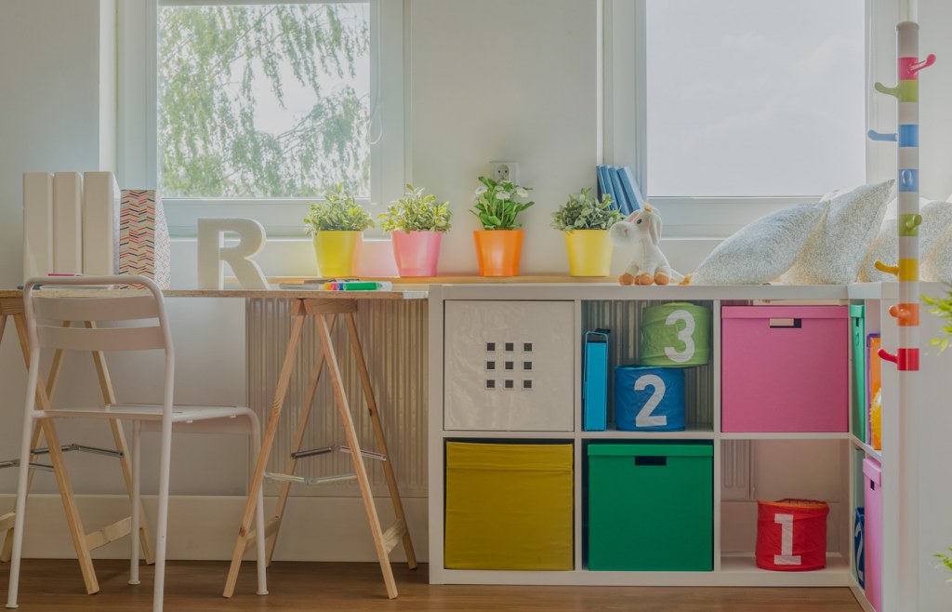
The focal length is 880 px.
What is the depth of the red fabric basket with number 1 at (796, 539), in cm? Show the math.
Edges: (756, 534), (827, 534)
True size: about 18.1 cm
Apparent size = 827 - 756 = 71 px
Distance = focal length * true size / apparent size = 880 * 18.1 / 71 = 224.3 cm
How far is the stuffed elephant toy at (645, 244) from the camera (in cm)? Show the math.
Edges: (644, 204), (681, 283)
True size: about 23.2 cm
Apparent size = sqrt((681 - 644)^2 + (283 - 204)^2) = 87 px
Distance = focal length * true size / apparent size = 880 * 23.2 / 87 = 234.7 cm
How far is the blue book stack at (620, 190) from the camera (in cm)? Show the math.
Edges: (623, 166), (623, 215)
True size: about 14.3 cm
Apparent size = 215 - 166 = 49 px
Distance = focal length * true size / apparent size = 880 * 14.3 / 49 = 256.8 cm
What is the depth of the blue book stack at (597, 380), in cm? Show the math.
Edges: (596, 330), (594, 431)
True size: about 25.9 cm
Apparent size = sqrt((596 - 594)^2 + (431 - 330)^2) = 101 px
Distance = focal length * true size / apparent size = 880 * 25.9 / 101 = 225.7 cm
